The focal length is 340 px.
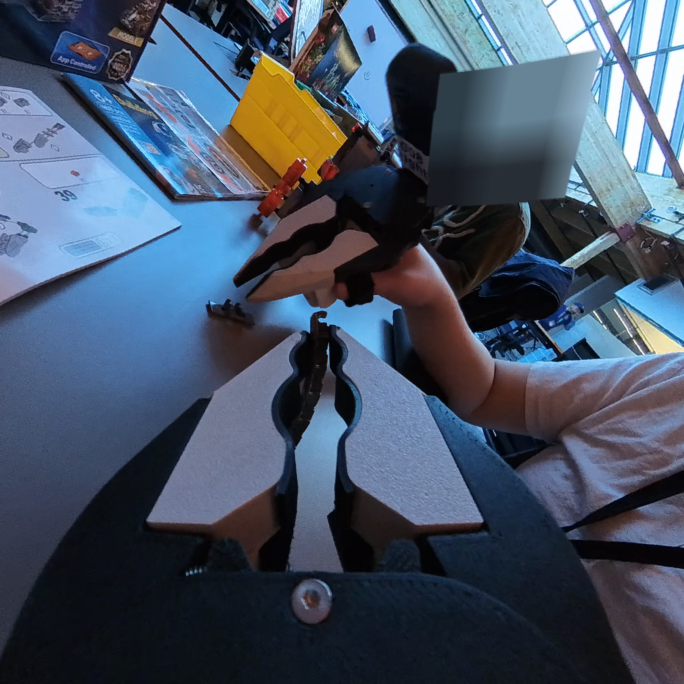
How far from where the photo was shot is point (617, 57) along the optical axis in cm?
502.1

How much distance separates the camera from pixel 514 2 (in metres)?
4.914

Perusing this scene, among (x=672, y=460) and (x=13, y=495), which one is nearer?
(x=13, y=495)

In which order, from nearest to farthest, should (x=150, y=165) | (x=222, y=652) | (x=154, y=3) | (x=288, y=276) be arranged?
(x=222, y=652) < (x=288, y=276) < (x=150, y=165) < (x=154, y=3)

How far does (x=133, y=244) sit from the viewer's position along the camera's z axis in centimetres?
21.8

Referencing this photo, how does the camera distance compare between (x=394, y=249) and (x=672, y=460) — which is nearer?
(x=394, y=249)

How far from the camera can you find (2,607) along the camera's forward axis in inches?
3.44

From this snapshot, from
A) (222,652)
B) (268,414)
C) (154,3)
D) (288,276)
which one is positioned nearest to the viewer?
(222,652)

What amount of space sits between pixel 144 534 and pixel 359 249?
0.224 meters

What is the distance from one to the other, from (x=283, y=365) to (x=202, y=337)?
0.129 meters

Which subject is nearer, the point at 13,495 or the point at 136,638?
the point at 136,638

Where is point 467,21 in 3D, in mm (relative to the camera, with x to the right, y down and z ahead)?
(1804, -4663, 5434)

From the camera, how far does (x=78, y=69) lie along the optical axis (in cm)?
29.2

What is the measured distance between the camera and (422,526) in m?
0.063

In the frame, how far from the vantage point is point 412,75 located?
0.211m

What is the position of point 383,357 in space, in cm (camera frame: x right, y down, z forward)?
(5.0, 2.2, 43.1)

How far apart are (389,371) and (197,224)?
260 millimetres

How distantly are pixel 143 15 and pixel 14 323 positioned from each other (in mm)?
327

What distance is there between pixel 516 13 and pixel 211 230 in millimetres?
6725

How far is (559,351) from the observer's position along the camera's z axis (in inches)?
182.16

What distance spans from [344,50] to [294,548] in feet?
4.475

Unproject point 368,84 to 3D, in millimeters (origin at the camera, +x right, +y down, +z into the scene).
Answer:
(232, -2379, 3362)

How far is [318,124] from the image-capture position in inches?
20.89
